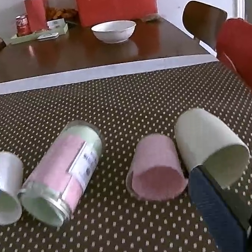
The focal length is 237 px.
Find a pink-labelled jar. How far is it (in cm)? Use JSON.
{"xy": [63, 172], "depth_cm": 26.0}
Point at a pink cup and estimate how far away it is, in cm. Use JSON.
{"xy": [155, 170], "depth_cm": 26.0}
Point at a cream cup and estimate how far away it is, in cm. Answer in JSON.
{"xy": [209, 150], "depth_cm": 23.5}
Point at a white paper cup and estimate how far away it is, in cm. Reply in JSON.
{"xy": [5, 186], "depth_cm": 25.5}
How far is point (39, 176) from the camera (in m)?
0.256
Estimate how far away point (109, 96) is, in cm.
51.0
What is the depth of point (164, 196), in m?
0.267
